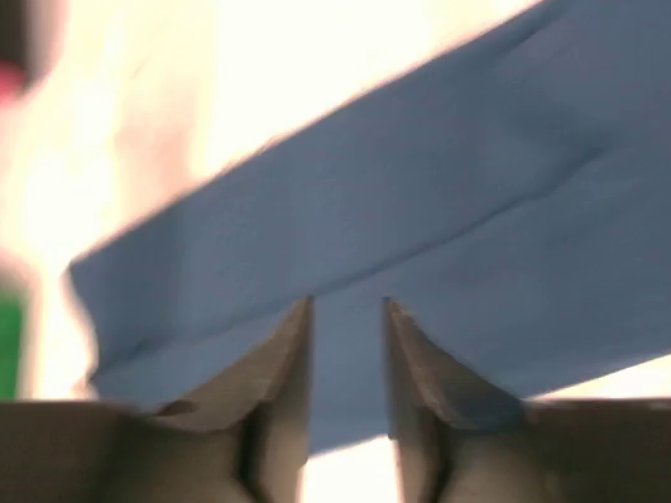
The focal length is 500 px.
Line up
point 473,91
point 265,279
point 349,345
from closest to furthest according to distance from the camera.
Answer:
point 473,91
point 349,345
point 265,279

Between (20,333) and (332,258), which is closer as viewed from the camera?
(332,258)

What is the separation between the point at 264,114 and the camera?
1.295ft

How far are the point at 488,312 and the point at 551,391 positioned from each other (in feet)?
0.203

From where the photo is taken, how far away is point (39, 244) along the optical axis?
484 mm

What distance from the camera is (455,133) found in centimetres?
33.4

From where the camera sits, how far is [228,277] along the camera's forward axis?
0.402 metres

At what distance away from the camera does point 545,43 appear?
313 millimetres

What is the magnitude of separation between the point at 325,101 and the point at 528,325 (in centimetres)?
21.8

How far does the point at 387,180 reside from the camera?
0.354 m

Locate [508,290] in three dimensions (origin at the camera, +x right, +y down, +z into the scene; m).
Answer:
(0.114, 0.025, 0.320)

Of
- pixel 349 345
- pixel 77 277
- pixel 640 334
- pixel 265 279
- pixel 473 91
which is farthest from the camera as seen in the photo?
pixel 77 277

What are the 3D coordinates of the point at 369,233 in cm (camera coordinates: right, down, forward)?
(2.5, -1.3, 35.8)

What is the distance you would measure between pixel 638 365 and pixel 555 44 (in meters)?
0.210

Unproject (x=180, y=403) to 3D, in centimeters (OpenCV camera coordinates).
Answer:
(-2.4, 2.3, 7.6)

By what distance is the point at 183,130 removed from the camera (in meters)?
0.424

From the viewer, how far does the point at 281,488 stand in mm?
81

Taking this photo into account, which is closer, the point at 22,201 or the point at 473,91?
the point at 473,91

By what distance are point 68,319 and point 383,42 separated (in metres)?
0.373

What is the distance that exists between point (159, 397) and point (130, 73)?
11.35 inches

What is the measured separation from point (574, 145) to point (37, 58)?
0.504 metres

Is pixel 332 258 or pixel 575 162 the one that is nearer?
pixel 575 162

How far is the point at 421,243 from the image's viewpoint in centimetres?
34.3
